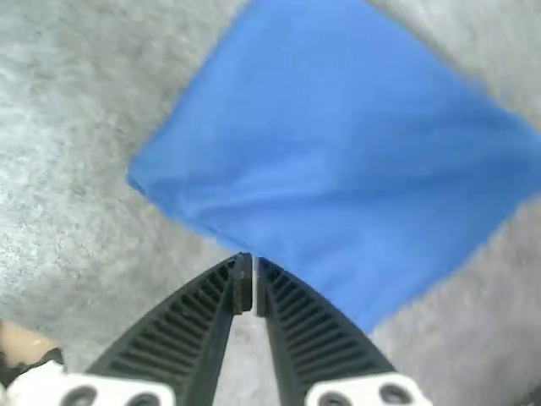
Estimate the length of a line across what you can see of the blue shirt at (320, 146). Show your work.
Real span ≈ 18.6 cm
Edges: (205, 63), (468, 254)
Span in pixels = √((468 − 205)² + (254 − 63)²) = 325 px
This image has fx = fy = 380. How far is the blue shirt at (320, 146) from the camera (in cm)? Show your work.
Depth = focal length × real span ÷ span in pixels = 380 × 18.6 ÷ 325 = 21.7 cm
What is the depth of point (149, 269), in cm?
23.4
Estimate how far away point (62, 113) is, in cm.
21.0
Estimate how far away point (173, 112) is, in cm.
20.8
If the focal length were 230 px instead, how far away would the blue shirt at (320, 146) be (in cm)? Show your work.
Depth = focal length × real span ÷ span in pixels = 230 × 18.6 ÷ 325 = 13.2 cm
